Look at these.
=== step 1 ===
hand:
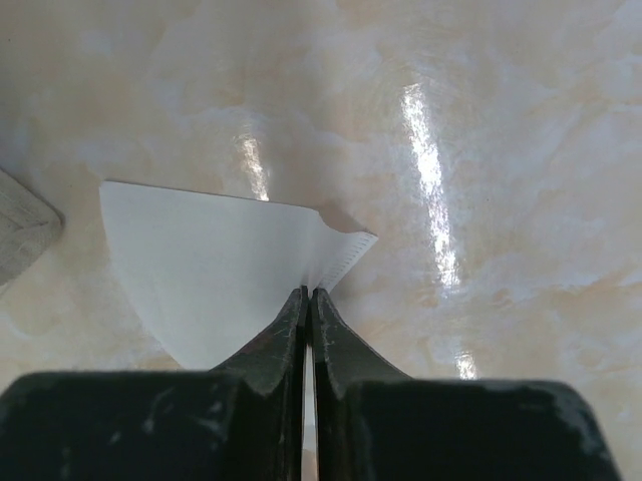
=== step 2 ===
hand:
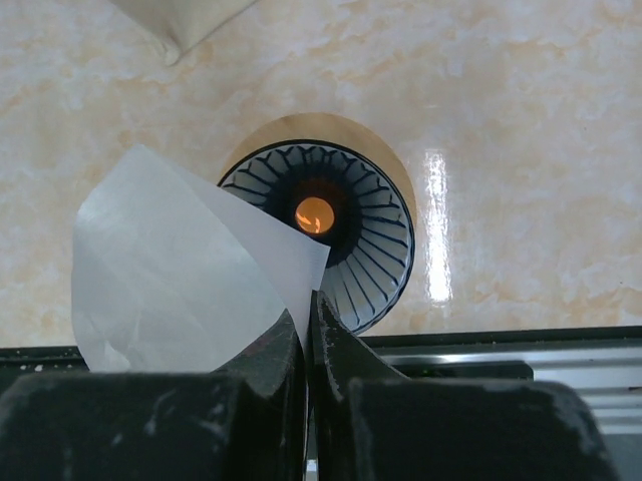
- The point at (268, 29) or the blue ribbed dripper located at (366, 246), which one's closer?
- the blue ribbed dripper located at (366, 246)
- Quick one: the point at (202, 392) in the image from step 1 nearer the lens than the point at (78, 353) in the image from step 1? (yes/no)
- yes
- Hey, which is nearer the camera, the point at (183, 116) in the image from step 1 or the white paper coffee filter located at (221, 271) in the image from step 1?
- the point at (183, 116) in the image from step 1
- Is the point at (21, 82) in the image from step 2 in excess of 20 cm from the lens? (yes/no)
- yes
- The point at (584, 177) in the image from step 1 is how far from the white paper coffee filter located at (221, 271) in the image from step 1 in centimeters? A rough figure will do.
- 13 cm
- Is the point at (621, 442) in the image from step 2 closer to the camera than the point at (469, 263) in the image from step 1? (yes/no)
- no
